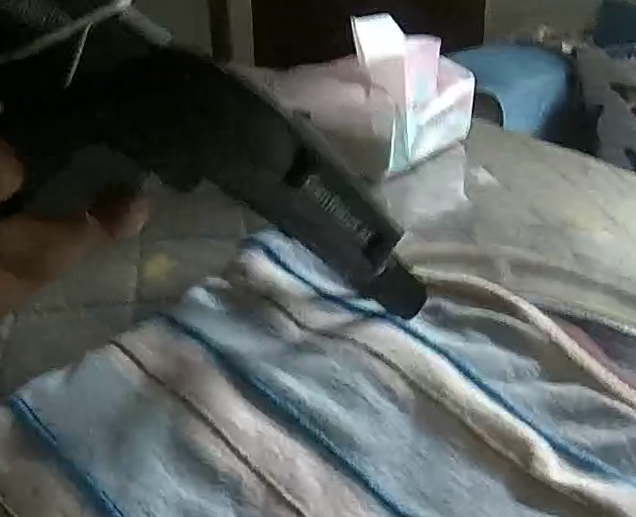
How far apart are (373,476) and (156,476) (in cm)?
6.6

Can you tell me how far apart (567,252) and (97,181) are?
0.875 ft

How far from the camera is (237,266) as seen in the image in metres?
0.275

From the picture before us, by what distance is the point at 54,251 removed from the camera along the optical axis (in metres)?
0.177

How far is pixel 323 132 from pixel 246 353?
0.225 meters

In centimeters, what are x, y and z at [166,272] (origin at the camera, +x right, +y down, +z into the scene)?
(-7.0, 0.6, 31.6)

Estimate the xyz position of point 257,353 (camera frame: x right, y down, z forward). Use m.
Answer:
(-0.021, 0.032, 0.233)

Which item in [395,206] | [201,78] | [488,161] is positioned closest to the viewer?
[201,78]

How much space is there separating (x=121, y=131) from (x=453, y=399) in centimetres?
13.6

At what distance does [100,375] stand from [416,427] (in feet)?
0.340

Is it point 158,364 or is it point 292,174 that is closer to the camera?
point 292,174

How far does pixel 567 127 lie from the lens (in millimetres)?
1460

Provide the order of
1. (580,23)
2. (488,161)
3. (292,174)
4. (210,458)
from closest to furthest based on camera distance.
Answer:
(292,174)
(210,458)
(488,161)
(580,23)

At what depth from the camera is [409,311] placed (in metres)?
0.248

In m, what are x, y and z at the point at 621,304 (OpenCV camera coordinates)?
(0.152, 0.014, 0.320)

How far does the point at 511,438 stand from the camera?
0.697 ft

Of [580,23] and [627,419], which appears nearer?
[627,419]

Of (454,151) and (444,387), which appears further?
(454,151)

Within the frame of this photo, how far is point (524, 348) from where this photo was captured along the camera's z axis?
0.254 meters

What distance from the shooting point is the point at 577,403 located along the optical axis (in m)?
0.234

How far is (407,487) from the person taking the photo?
20.1 cm

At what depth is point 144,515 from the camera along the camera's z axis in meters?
0.175

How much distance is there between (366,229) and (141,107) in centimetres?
6.8
